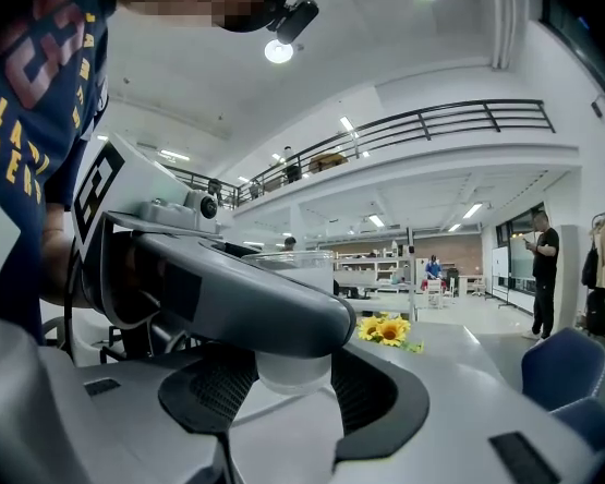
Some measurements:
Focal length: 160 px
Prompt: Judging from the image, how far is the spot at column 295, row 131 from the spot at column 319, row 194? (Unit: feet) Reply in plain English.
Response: Somewhere around 11.1 ft.

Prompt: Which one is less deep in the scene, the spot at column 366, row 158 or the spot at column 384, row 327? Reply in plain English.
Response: Looks like the spot at column 384, row 327.

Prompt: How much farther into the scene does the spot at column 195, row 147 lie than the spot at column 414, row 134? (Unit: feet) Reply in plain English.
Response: It's 9.5 ft farther away.

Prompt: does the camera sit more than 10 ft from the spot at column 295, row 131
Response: yes

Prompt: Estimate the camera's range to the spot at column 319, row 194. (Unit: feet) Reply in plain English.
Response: 10.0 ft, roughly.

